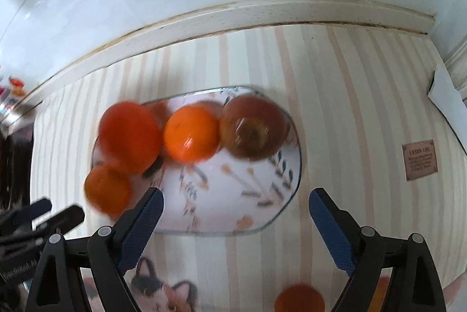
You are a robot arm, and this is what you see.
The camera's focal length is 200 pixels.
The width of the apple at pixel (253, 127) is six centimetres.
Checking the apple at pixel (253, 127) against the plate at pixel (236, 200), the farther from the camera turns out to be the plate.
From the viewpoint of this photo, the mandarin at pixel (191, 134) is nineteen centimetres away.
The straight-line distance between the mandarin at pixel (191, 134) and the plate at pixel (236, 200) is nine centimetres.
